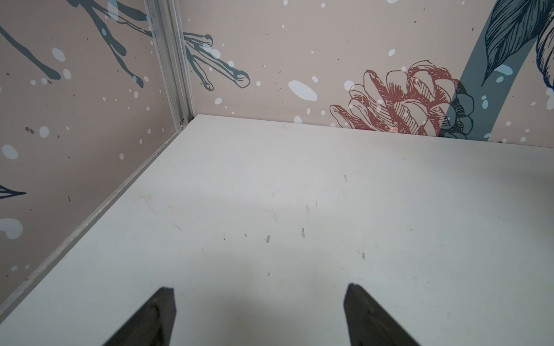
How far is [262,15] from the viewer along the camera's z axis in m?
0.396

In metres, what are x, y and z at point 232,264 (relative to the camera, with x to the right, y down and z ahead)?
(-0.044, 0.085, 0.213)

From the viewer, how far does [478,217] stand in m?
0.280

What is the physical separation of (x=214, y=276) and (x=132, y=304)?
0.231ft

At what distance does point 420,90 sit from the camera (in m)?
0.438

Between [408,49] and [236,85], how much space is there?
32.9 centimetres

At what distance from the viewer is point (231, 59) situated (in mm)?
441

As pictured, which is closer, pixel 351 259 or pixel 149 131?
pixel 351 259

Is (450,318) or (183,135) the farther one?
(183,135)

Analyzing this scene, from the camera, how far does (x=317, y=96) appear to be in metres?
0.463

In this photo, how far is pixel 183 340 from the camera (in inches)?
6.45

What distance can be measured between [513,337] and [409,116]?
1.202 feet

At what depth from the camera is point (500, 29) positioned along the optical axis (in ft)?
1.252

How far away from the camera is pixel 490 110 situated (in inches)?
17.42

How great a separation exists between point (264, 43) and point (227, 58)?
0.264ft

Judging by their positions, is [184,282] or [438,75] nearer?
[184,282]

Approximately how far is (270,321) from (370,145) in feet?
1.038

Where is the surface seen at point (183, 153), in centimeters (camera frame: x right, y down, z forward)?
(-15.7, -3.0, 35.0)

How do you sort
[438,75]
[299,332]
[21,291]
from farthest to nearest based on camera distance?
[438,75] > [21,291] > [299,332]

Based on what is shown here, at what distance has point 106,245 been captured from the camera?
218mm

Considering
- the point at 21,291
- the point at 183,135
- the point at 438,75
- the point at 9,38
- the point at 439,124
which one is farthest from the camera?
the point at 439,124

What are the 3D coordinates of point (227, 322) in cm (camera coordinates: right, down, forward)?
(-4.1, 11.4, 17.5)

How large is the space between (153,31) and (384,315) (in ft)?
1.650
